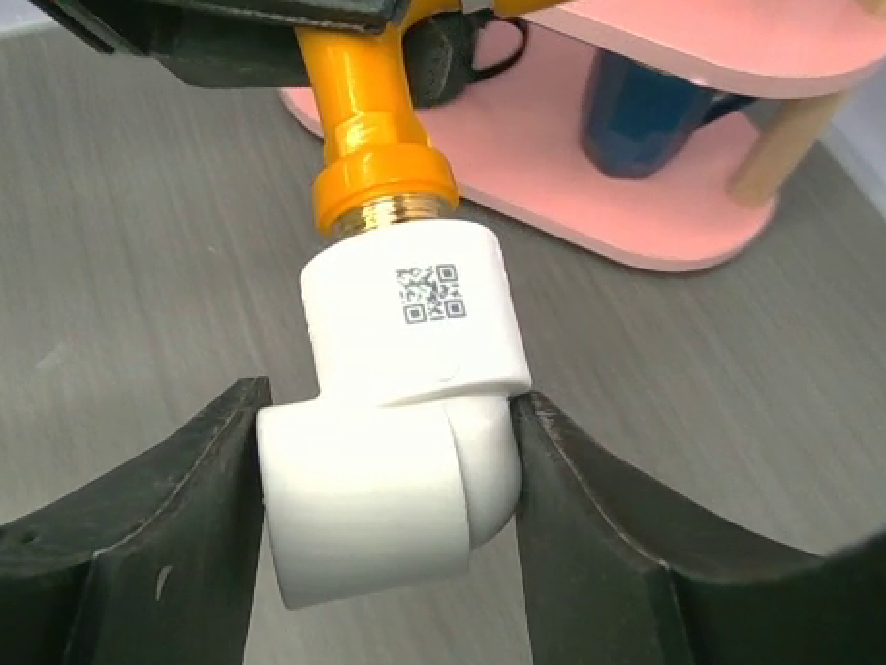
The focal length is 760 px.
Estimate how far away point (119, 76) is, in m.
0.605
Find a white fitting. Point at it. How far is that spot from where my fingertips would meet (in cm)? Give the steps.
Where the fingertips would meet: at (389, 407), depth ~ 14.9 cm
White fitting: at (390, 472), depth ~ 11.9 cm
Forward = object depth - fingertip depth = 11.9 - 14.9 = -3.0 cm
Right of the fingertips ~ 0.1 cm
Down from the fingertips ~ 0.6 cm
Total distance = sqrt(forward**2 + right**2 + down**2) = sqrt((-3.0)**2 + 0.1**2 + 0.6**2) = 3.1 cm
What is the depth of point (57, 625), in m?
0.055
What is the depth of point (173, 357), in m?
0.487
